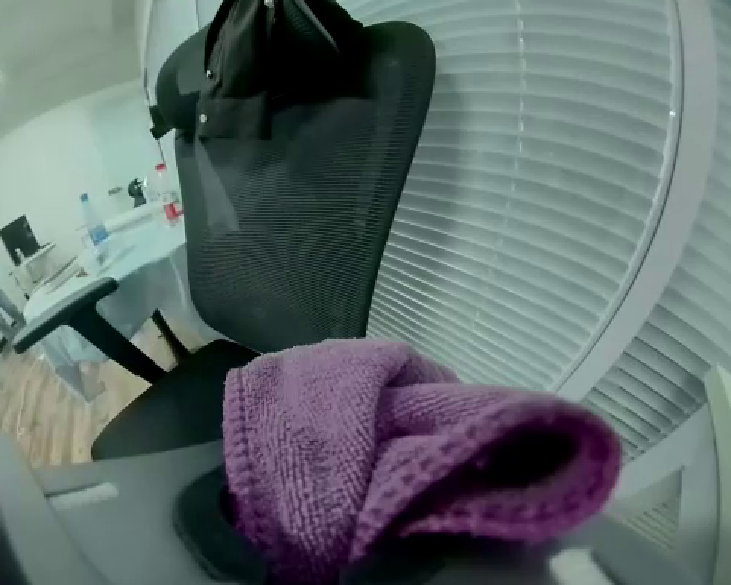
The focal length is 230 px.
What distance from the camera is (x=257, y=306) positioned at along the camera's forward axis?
38.8 centimetres

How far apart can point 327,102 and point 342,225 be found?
158 millimetres

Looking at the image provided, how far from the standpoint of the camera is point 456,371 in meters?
0.41

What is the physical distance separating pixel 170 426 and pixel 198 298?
28.8cm

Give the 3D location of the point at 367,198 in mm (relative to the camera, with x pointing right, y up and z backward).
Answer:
(3, 109, -260)

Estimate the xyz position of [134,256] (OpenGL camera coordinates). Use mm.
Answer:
(-637, 117, -453)

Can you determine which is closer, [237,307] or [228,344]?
[237,307]

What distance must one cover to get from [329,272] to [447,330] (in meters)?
0.23

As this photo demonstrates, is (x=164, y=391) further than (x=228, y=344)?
No

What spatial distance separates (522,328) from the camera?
0.29 m

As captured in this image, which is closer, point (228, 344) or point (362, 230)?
point (362, 230)

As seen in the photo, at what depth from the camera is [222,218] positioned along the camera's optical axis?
36.0 cm

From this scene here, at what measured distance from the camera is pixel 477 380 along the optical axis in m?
0.38

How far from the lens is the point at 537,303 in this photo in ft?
0.88

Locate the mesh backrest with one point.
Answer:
[304, 187]

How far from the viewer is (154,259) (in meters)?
0.42

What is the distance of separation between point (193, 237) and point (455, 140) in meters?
0.50

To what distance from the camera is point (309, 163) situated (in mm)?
272

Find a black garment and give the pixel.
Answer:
(268, 37)
